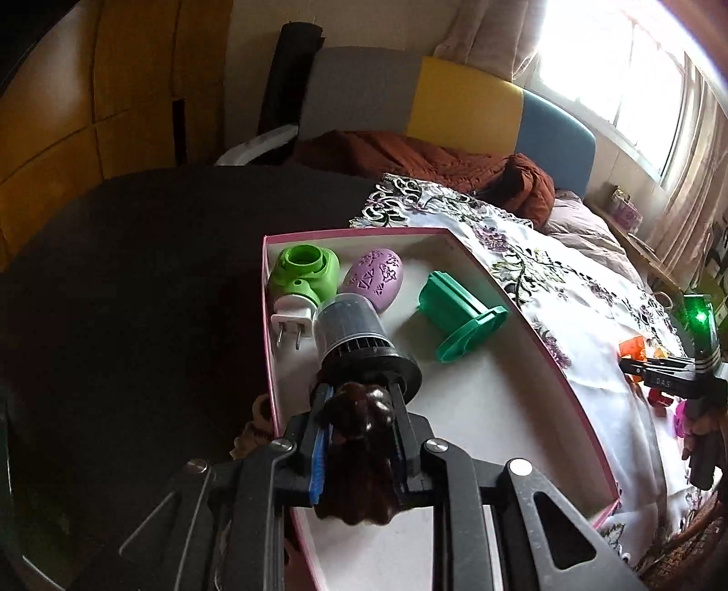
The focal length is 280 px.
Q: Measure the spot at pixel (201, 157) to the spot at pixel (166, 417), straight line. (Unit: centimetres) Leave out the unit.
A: 126.7
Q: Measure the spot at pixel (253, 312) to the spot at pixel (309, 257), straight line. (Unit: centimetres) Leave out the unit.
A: 6.2
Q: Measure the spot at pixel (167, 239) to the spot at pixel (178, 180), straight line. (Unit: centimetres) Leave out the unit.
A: 22.3
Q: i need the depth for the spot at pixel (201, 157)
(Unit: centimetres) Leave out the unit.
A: 95.7
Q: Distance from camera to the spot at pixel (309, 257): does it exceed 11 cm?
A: Yes.
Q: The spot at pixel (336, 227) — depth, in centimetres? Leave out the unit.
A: 31.1
